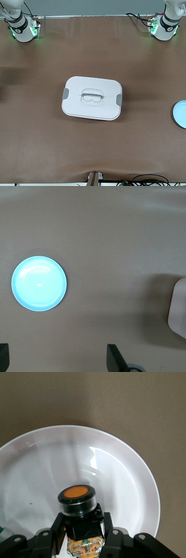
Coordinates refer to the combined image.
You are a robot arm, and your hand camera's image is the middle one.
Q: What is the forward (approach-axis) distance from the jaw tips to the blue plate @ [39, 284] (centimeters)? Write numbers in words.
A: forty-one centimetres
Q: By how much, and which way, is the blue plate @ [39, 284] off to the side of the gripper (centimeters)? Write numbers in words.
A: left by nine centimetres
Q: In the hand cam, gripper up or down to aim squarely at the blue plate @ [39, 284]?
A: up
